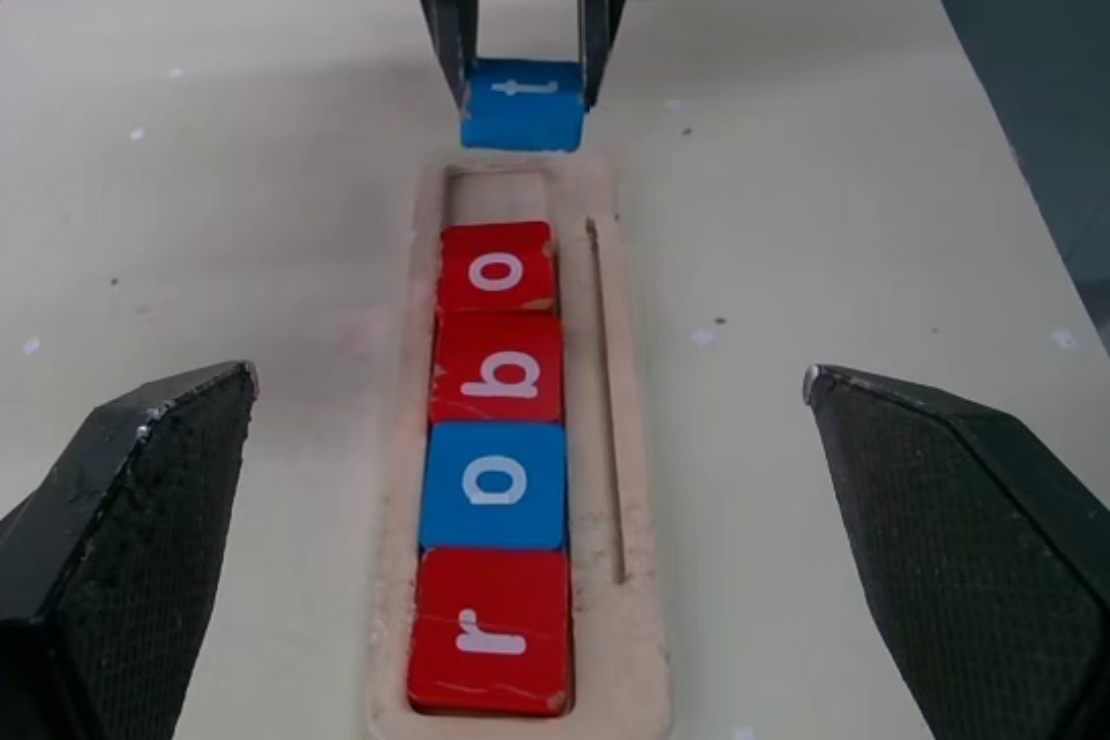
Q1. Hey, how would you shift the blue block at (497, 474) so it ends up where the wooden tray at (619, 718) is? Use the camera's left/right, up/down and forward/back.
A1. right 2.1 cm, down 4.1 cm, back 2.5 cm

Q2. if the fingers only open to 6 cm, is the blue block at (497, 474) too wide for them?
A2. no

